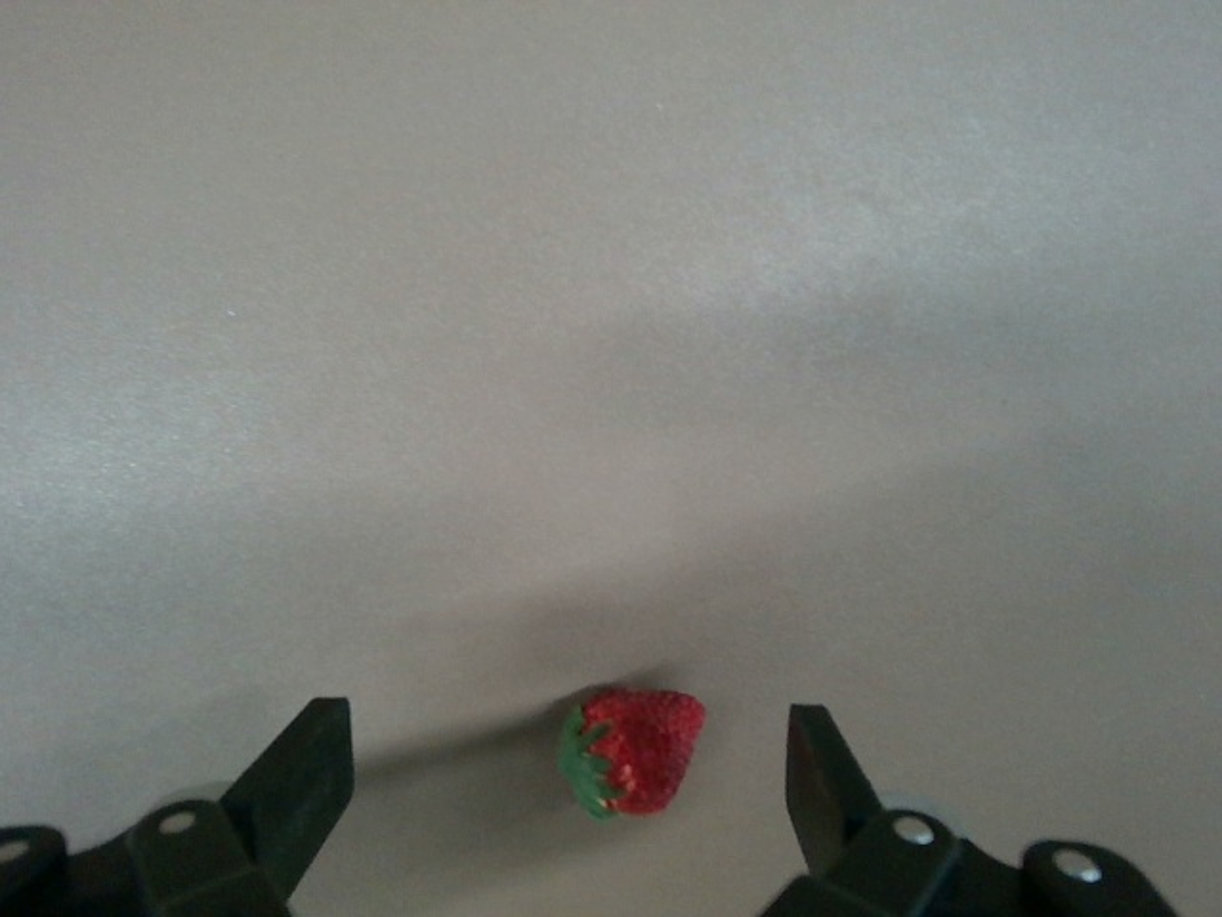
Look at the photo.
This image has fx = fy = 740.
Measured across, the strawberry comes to 33 mm.
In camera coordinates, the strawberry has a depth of 178 mm.
